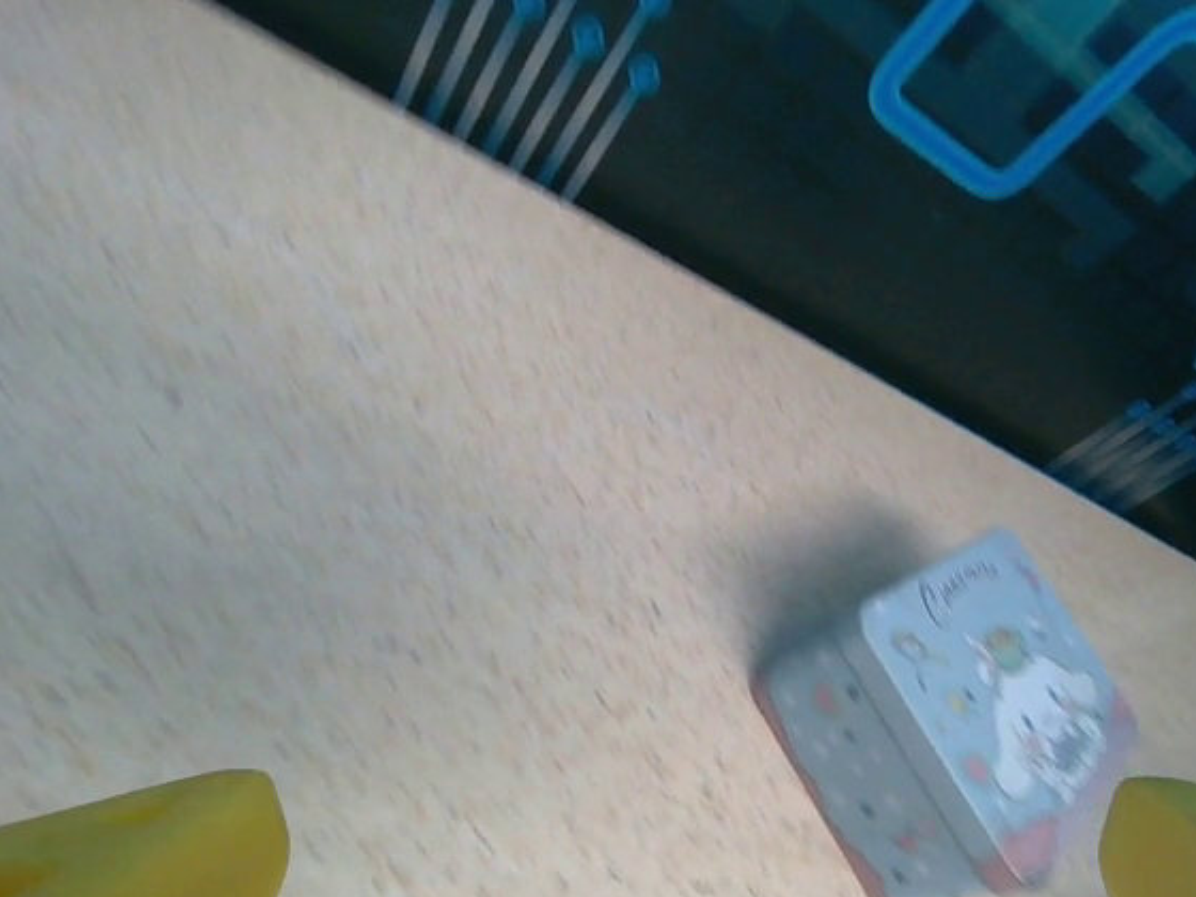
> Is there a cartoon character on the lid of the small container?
Yes, there is.
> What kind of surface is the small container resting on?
A pale, speckled tabletop
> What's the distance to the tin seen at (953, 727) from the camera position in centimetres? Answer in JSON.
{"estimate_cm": 34.1}
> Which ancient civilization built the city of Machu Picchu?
Machu Picchu was built by the Inca in the 15th century.
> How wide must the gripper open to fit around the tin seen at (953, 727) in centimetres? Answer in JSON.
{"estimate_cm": 12.9}
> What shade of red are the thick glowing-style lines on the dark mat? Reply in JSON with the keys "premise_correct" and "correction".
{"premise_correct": false, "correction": "The thick lines on the dark mat are blue, not red."}
